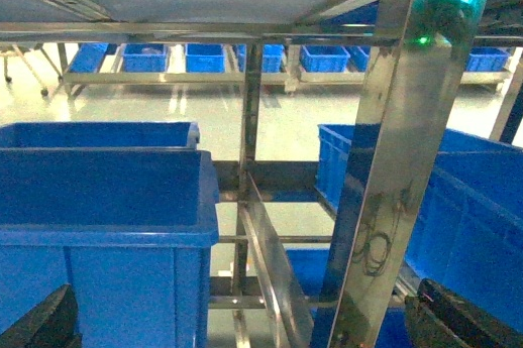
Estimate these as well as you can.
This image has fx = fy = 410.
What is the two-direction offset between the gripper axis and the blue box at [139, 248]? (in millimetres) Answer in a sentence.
In the gripper's frame, pointing the fingers straight at the blue box at [139, 248] calls for a shift of 73 millimetres to the left and 161 millimetres down.
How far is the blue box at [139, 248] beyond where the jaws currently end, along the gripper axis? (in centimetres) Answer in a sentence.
The gripper's remaining advance to be level with the blue box at [139, 248] is 22.5 centimetres.
